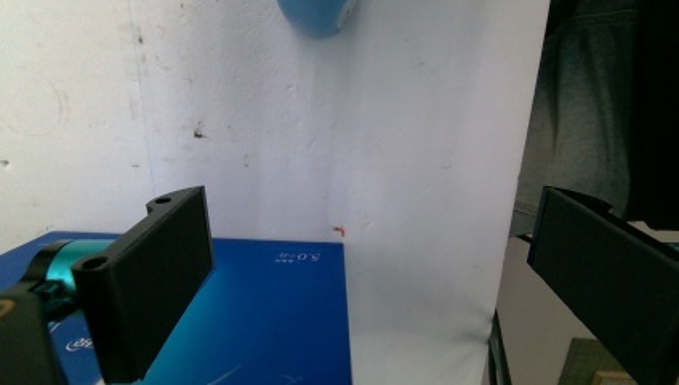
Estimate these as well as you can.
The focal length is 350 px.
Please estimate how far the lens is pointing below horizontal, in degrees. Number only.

74

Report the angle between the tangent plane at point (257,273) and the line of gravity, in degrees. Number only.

3

